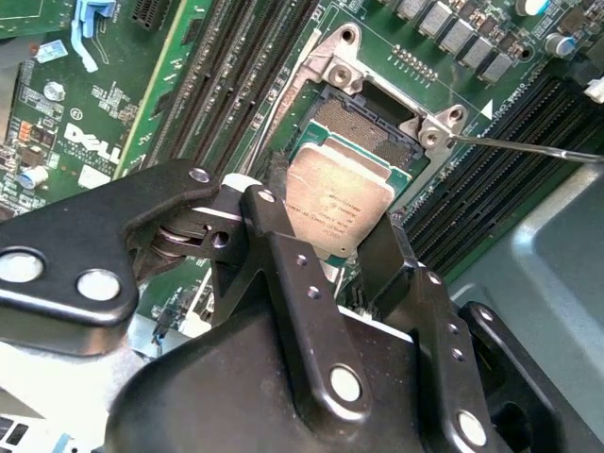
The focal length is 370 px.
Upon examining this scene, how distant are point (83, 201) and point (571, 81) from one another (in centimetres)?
16.1

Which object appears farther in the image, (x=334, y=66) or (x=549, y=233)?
(x=549, y=233)

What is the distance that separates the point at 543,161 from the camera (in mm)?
165

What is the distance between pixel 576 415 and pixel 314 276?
0.070 meters

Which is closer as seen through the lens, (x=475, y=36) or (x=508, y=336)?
(x=508, y=336)

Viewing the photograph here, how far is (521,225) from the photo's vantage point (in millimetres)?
183

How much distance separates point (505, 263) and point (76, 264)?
7.17 inches

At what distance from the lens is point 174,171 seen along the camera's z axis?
0.099m

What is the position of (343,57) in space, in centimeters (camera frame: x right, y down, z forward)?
(1.6, -6.5, 14.4)

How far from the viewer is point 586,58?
13.6cm

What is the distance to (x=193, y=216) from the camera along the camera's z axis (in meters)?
0.099

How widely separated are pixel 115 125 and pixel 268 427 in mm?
152

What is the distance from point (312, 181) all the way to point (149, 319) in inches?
6.67

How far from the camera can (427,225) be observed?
183 millimetres

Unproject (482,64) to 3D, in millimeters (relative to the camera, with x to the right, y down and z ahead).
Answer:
(70, -61, 142)

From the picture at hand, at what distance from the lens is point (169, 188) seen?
92mm

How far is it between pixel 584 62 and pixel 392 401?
0.449 feet

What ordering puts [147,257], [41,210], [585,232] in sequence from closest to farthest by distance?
[41,210]
[147,257]
[585,232]

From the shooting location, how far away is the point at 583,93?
138 millimetres

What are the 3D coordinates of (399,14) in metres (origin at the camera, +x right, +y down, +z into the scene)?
(0.036, -0.077, 0.136)

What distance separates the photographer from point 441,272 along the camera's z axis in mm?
199

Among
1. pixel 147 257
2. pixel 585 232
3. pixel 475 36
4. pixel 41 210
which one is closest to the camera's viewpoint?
pixel 41 210

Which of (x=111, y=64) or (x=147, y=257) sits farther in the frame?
(x=111, y=64)
